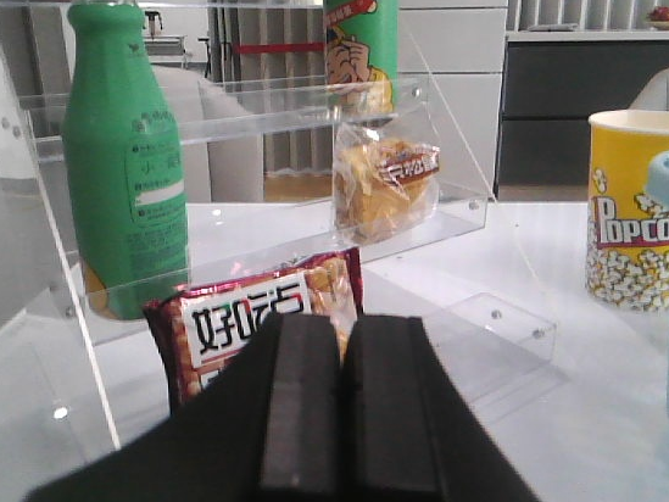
Prompt: the depth at the surface at (628,346)? In millimetres, please. A rough figure will do.
Response: 528

Prompt: The surface at (352,173) and the surface at (518,438): distance? In millimetres, please. A rough figure will do.
Response: 224

Prompt: Give me the depth of the surface at (518,438). In millimetres, please. A rough figure will do.
Response: 419

Prompt: Straight-line distance, the surface at (628,346) to the surface at (111,177)? In millimetres, please. A rough figure will do.
Response: 445

Prompt: Next: the surface at (111,177) or the surface at (352,173), which is closer to the camera?
Response: surface at (111,177)

Prompt: Checking: how far is the surface at (82,251) from the surface at (160,483)? In millimetres, please. A rough figure will do.
Response: 328

Prompt: Farther one, the surface at (160,483) or the surface at (99,183)?
Response: surface at (99,183)

